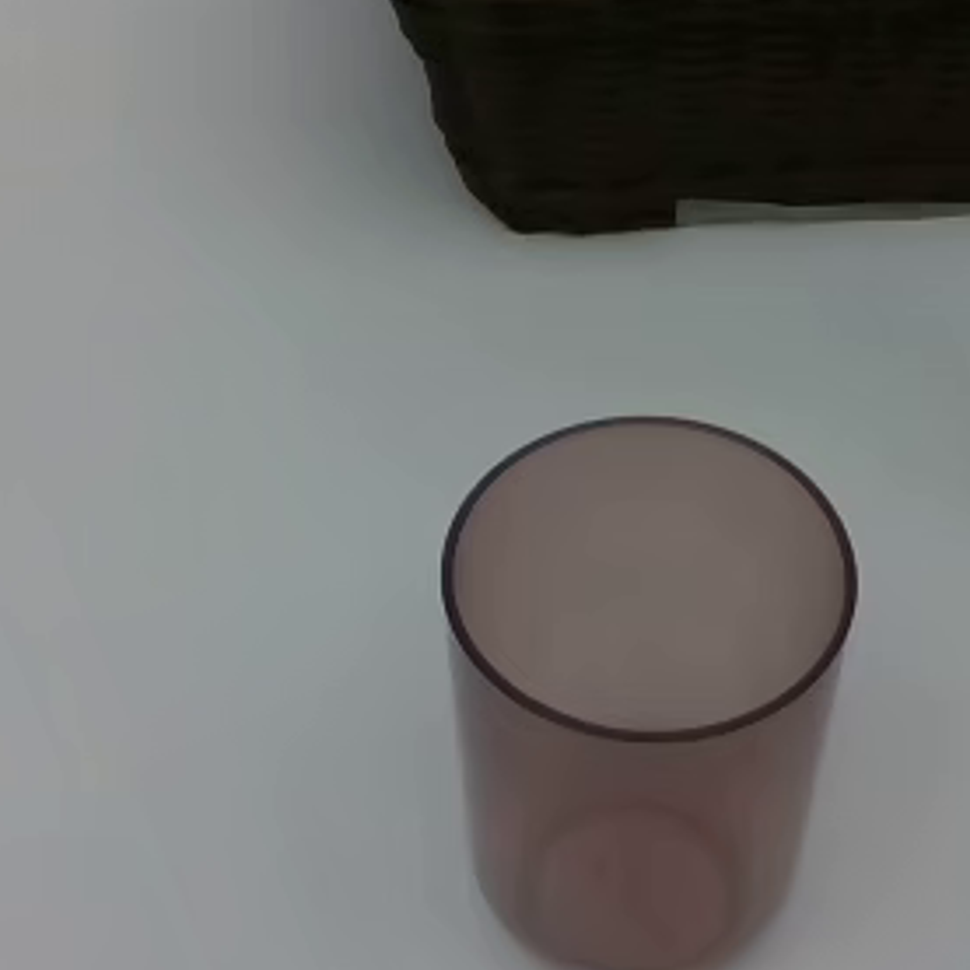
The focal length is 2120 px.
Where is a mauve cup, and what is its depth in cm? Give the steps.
Pixel: (649, 579)
Edges: (562, 961), (685, 421)
Size in pixels = √((685 - 562)² + (961 - 421)²) = 554 px
Physical size ≈ 10.5 cm
Depth = focal length · physical size / size in pixels = 2120 · 10.5 / 554 = 40.2 cm
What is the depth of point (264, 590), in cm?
47.3
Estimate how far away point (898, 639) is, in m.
0.469
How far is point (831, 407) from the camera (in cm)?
51.4
